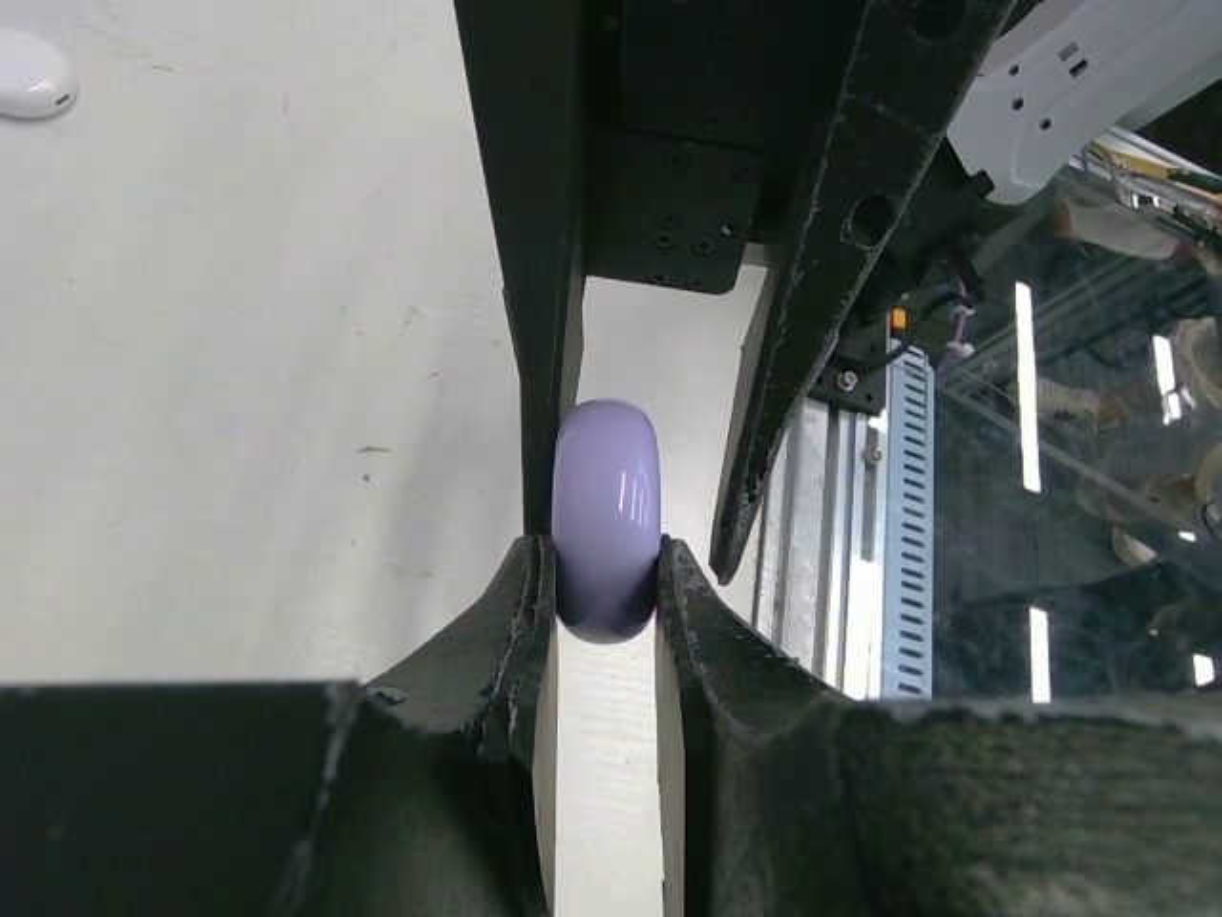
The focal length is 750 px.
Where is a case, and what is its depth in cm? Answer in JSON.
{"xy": [606, 518], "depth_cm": 13.1}
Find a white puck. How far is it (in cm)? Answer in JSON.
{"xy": [33, 77], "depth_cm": 39.3}
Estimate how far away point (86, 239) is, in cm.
38.9
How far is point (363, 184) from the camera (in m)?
0.453
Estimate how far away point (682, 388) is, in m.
0.481
